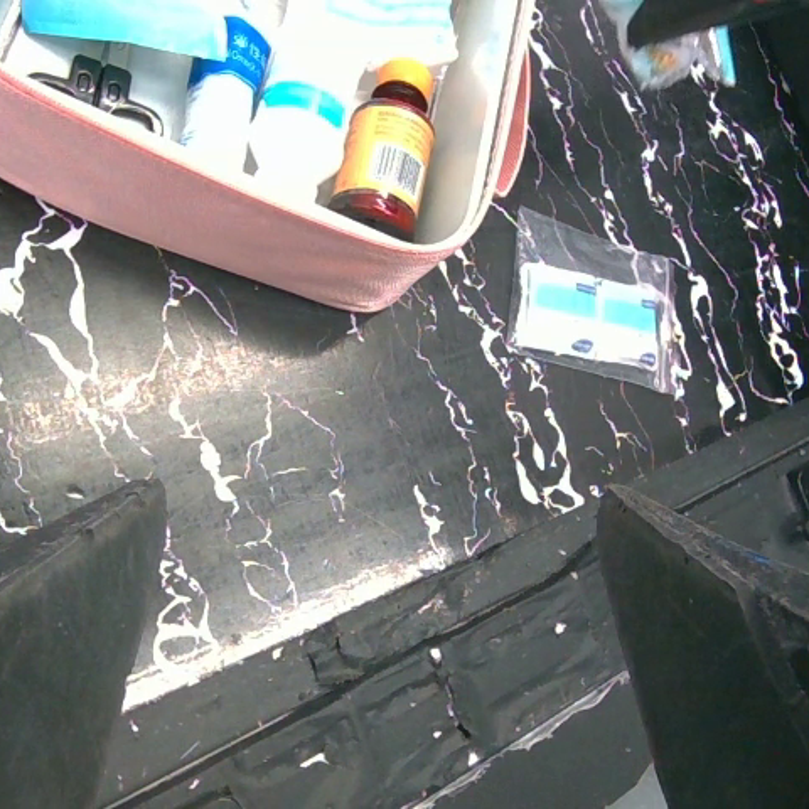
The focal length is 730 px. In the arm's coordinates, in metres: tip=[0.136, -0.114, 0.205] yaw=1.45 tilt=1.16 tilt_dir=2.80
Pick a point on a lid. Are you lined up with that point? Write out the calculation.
Lid: pixel (405, 71)
Spot straight below the gripper: (186, 541)
Gap right in the image ≈ 0.086 m
Gap up in the image ≈ 0.238 m
Image right, in the arm's axes = (cos(yaw), sin(yaw)) = (cos(1.45), sin(1.45)) = (0.121, 0.993)
Image up, in the arm's axes = (-sin(yaw), cos(yaw)) = (-0.993, 0.121)
Move = gap right × image right + gap up × image up = 0.086 × (0.121, 0.993) + 0.238 × (-0.993, 0.121) = (-0.226, 0.114) m
New position = tip + move = (0.136, -0.114) + (-0.226, 0.114) = (-0.090, 0.000) m
Length of the move = √((-0.226)² + 0.114²) = 0.253 m
Lined up (within 0.02 m)? 0.253 ≥ 0.02, so no
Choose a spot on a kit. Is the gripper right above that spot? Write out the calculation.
Kit: pixel (191, 206)
Spot straight below the gripper: (186, 541)
Gap right in the image ≈ -0.017 m
Gap up in the image ≈ 0.132 m
Image right, in the arm's axes = (cos(yaw), sin(yaw)) = (cos(1.45), sin(1.45)) = (0.121, 0.993)
Image up, in the arm's axes = (-sin(yaw), cos(yaw)) = (-0.993, 0.121)
Move = gap right × image right + gap up × image up = -0.017 × (0.121, 0.993) + 0.132 × (-0.993, 0.121) = (-0.133, -0.001) m
New position = tip + move = (0.136, -0.114) + (-0.133, -0.001) = (0.003, -0.115) m
Length of the move = √((-0.133)² + (-0.001)²) = 0.133 m
Lined up (within 0.02 m)? 0.133 ≥ 0.02, so no
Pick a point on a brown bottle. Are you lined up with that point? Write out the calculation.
Brown bottle: pixel (390, 127)
Spot straight below the gripper: (186, 541)
Gap right in the image ≈ 0.073 m
Gap up in the image ≈ 0.195 m
Image right, in the arm's axes = (cos(yaw), sin(yaw)) = (cos(1.45), sin(1.45)) = (0.121, 0.993)
Image up, in the arm's axes = (-sin(yaw), cos(yaw)) = (-0.993, 0.121)
Move = gap right × image right + gap up × image up = 0.073 × (0.121, 0.993) + 0.195 × (-0.993, 0.121) = (-0.185, 0.096) m
New position = tip + move = (0.136, -0.114) + (-0.185, 0.096) = (-0.049, -0.018) m
Length of the move = √((-0.185)² + 0.096²) = 0.208 m
Lined up (within 0.02 m)? 0.208 ≥ 0.02, so no
